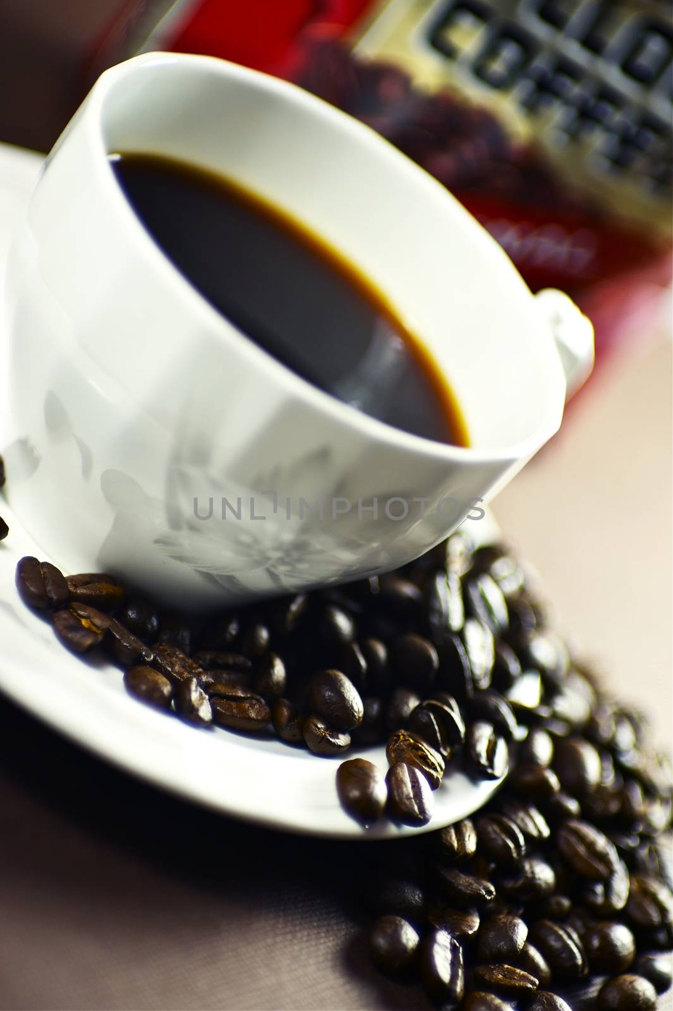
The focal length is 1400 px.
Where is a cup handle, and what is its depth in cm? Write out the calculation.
Position in the image: (569, 336)
Opposite edges: (553, 288), (583, 382)
Size in the image = sqrt((583 - 553)^2 + (382 - 288)^2) = 99 px
True size ≈ 1.7 cm
Distance = focal length * true size / size in the image = 1400 * 1.7 / 99 = 24.0 cm
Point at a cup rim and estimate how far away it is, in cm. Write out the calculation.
Position in the image: (236, 335)
Opposite edges: (118, 64), (498, 460)
Size in the image = sqrt((498 - 118)^2 + (460 - 64)^2) = 549 px
True size ≈ 7.3 cm
Distance = focal length * true size / size in the image = 1400 * 7.3 / 549 = 18.6 cm
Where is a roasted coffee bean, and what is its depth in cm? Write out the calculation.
Position in the image: (442, 967)
Opposite edges: (435, 929), (448, 1003)
Size in the image = sqrt((448 - 435)^2 + (1003 - 929)^2) = 75 px
True size ≈ 1.0 cm
Distance = focal length * true size / size in the image = 1400 * 1.0 / 75 = 18.7 cm
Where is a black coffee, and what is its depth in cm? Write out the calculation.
Position in the image: (290, 294)
Opposite edges: (111, 158), (466, 440)
Size in the image = sqrt((466 - 111)^2 + (440 - 158)^2) = 453 px
True size ≈ 7.4 cm
Distance = focal length * true size / size in the image = 1400 * 7.4 / 453 = 22.9 cm
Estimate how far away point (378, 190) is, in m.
0.233
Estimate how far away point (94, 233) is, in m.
0.181
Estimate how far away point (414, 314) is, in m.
0.240
